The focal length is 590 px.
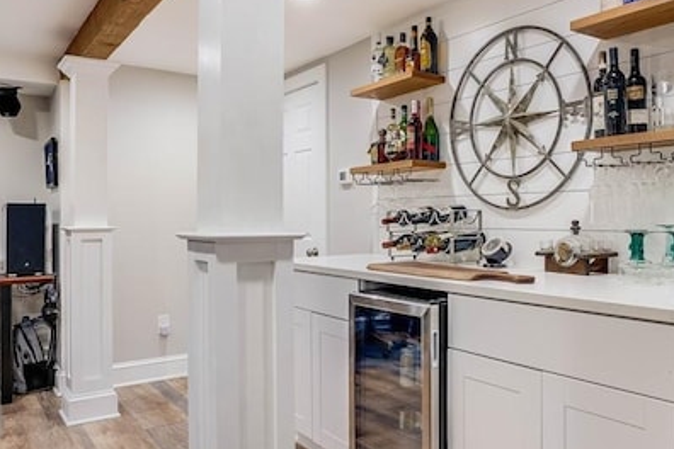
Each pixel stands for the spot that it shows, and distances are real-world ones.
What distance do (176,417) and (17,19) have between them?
2333 millimetres

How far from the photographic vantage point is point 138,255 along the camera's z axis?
443 cm

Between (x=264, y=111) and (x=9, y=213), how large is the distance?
10.9ft

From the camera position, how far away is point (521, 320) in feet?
5.64

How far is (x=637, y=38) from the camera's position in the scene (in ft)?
6.69

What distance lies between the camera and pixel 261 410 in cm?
166

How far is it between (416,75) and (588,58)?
33.6 inches

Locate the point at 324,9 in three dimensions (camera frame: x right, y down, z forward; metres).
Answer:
(-0.06, -1.09, 3.04)

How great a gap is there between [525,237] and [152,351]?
303 cm

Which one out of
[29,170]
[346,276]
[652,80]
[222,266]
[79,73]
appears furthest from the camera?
[29,170]

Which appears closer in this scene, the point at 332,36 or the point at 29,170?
the point at 332,36

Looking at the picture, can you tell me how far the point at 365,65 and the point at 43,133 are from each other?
8.52 feet

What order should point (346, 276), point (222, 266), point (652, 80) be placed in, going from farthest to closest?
point (346, 276)
point (652, 80)
point (222, 266)

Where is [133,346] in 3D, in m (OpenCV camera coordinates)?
(-1.43, 0.87, 4.40)

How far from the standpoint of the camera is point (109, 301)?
3754 millimetres

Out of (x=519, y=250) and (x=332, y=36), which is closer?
(x=519, y=250)

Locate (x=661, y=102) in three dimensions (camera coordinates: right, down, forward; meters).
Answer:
(1.14, -0.43, 1.96)

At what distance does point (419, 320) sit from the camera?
6.66 ft

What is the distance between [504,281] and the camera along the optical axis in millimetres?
1951

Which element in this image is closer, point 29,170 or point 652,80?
point 652,80

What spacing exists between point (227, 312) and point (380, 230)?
1902mm

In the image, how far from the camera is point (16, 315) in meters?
4.54

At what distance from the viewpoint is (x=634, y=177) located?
6.74 feet
